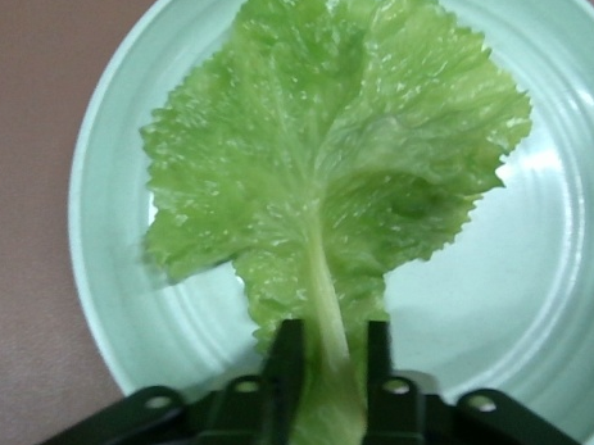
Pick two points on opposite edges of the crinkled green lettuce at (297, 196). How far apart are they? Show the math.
Actual size ≈ 10.1 cm
Edges: (151, 123), (419, 258)
Size in the image = sqrt((419 - 151)^2 + (258 - 123)^2) = 300 px
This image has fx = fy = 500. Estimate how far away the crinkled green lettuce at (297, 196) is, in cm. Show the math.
Depth = focal length * actual size / size in the image = 500 * 10.1 / 300 = 16.8 cm
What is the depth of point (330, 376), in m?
0.142
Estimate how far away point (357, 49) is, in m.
0.170
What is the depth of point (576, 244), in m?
0.184
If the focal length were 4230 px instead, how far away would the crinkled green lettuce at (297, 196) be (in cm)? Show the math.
Depth = focal length * actual size / size in the image = 4230 * 10.1 / 300 = 142.4 cm
